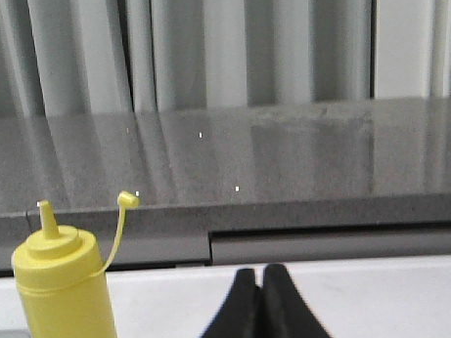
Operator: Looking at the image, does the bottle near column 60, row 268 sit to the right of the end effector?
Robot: No
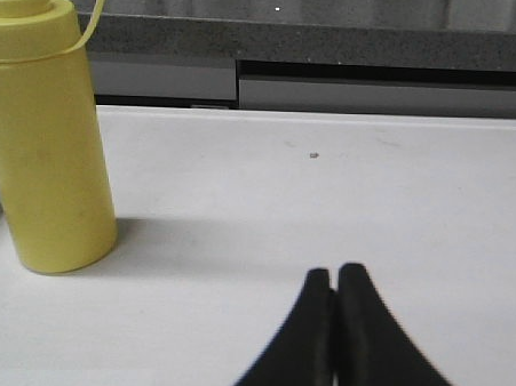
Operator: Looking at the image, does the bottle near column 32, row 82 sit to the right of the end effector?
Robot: No
